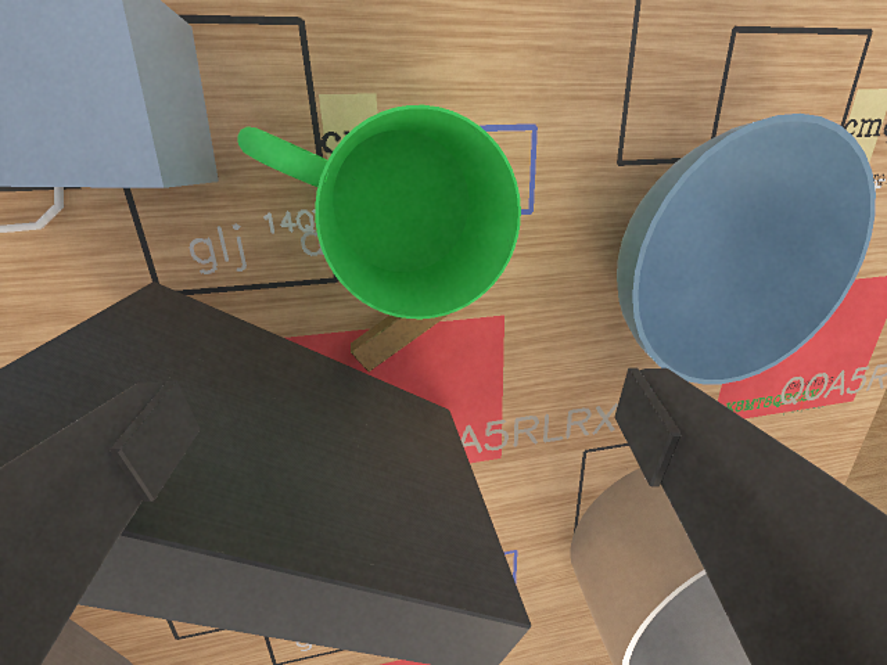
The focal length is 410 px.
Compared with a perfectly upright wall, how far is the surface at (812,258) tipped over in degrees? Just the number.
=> 22
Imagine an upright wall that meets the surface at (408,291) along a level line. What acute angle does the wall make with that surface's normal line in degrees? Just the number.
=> 89
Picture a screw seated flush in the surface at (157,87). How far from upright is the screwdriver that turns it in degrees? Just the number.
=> 90
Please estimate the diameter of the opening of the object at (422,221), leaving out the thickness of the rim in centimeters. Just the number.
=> 7.3
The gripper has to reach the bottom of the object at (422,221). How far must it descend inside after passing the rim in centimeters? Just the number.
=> 7.0
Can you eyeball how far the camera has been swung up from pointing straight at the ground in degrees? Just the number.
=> 25
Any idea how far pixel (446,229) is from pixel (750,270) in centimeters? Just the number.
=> 19.6
